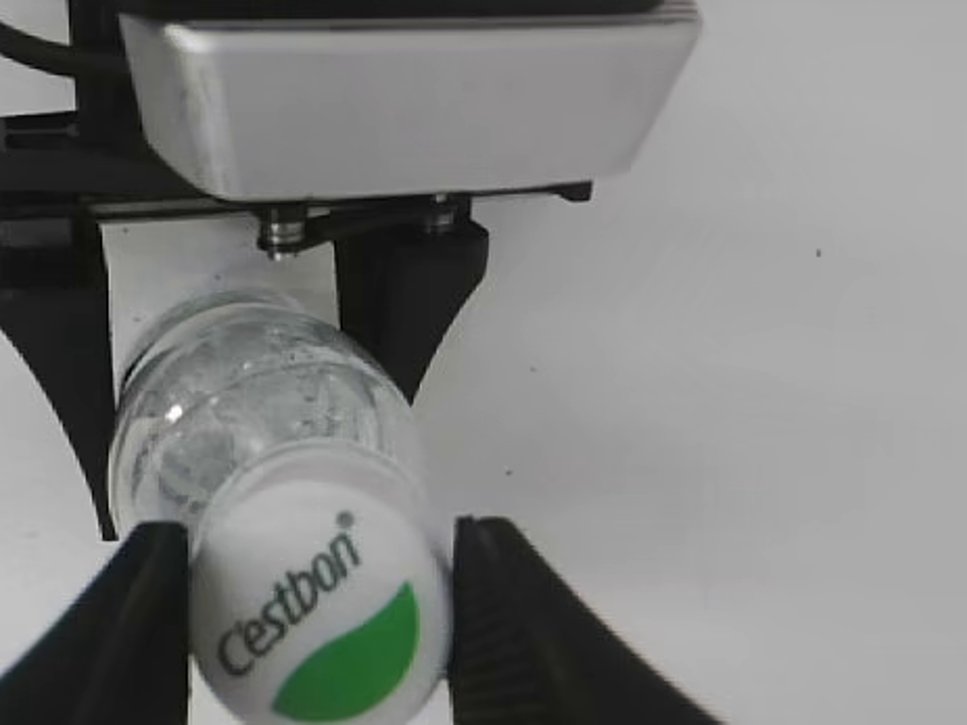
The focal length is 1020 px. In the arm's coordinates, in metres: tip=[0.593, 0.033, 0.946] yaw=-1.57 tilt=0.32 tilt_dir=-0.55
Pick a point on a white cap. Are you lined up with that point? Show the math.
White cap: at (324, 640)
Going straight down, the gripper lands at: (325, 600)
Error right in the image ≈ -0.002 m
Error up in the image ≈ -0.002 m
Image right, in the arm's axes = (cos(yaw), sin(yaw)) = (cos(-1.57), sin(-1.57)) = (0.001, -1.000)
Image up, in the arm's axes = (-sin(yaw), cos(yaw)) = (1.000, 0.001)
Move = error right × image right + error up × image up = -0.002 × (0.001, -1.000) + (-0.002) × (1.000, 0.001) = (-0.002, 0.002) m
Goal = tip + move = (0.593, 0.033) + (-0.002, 0.002) = (0.591, 0.035) m
Length of the move = √((-0.002)² + 0.002²) = 0.003 m
Lined up (within 0.02 m)? 0.003 < 0.02, so yes
